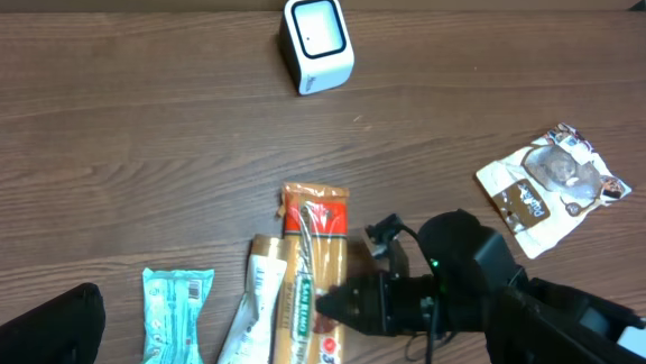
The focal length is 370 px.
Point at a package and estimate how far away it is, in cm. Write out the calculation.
Location: (547, 184)
Edges: (528, 146), (579, 222)
Size in pixels = sqrt((579 - 528)^2 + (222 - 146)^2) = 92 px
Actual size: about 14.4 cm
Distance = focal length * actual size / size in pixels = 370 * 14.4 / 92 = 57.9 cm
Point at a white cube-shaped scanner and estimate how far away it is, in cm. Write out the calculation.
Location: (315, 45)
Edges: (282, 51), (347, 32)
Size in pixels = sqrt((347 - 282)^2 + (51 - 32)^2) = 68 px
Actual size: about 10.1 cm
Distance = focal length * actual size / size in pixels = 370 * 10.1 / 68 = 55.0 cm
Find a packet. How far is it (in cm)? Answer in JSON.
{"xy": [176, 290], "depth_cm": 43.9}
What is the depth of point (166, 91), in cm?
54.4
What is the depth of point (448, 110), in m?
0.622
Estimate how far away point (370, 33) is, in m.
0.645
